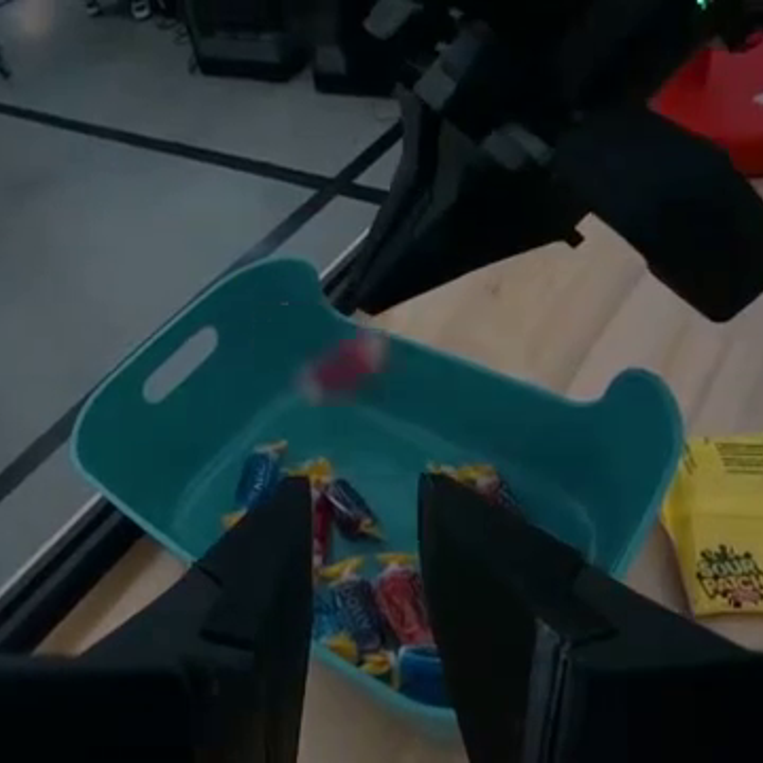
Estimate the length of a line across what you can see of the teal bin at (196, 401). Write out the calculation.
Real span ≈ 21.9 cm
Edge pixels: (85, 404), (682, 425)
Span in the image = √((682 − 85)² + (425 − 404)²) = 597 px
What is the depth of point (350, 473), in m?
0.323
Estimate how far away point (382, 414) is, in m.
0.340
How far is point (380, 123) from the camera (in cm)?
226.1
